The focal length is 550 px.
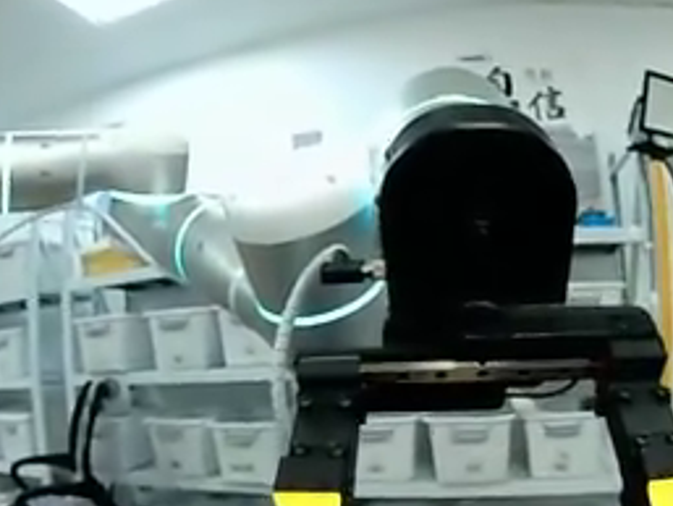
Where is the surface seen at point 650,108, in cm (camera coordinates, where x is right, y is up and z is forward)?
(92.4, 48.8, 145.9)

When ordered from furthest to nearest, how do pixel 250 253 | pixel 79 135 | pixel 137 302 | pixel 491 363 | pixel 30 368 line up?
1. pixel 137 302
2. pixel 30 368
3. pixel 79 135
4. pixel 250 253
5. pixel 491 363

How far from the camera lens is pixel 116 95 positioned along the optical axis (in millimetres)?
3051

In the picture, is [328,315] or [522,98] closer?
[328,315]

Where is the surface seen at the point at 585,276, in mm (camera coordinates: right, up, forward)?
(999, -65, 2084)

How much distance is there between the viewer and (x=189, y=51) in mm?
2865

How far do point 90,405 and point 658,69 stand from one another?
2.833 metres

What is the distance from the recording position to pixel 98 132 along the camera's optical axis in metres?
0.650

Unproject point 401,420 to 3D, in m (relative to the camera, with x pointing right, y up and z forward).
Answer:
(0.214, -0.550, 1.757)

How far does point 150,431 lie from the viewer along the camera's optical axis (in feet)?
6.676

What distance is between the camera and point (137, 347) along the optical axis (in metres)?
2.147

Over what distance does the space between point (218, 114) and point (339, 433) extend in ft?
9.218

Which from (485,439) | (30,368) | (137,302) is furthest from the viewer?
(137,302)

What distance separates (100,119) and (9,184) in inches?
109.37

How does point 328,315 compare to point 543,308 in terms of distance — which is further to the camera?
point 328,315

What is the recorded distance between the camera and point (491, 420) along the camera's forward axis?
1635 millimetres

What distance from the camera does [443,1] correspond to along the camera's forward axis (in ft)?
8.164

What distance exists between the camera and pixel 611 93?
87.95 inches

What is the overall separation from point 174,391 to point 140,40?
1.825 meters

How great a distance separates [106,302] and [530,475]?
2.177 metres

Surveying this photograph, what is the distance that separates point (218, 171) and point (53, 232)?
87.9 centimetres

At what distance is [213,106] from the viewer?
9.212 ft

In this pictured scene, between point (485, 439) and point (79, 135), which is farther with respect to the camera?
point (485, 439)
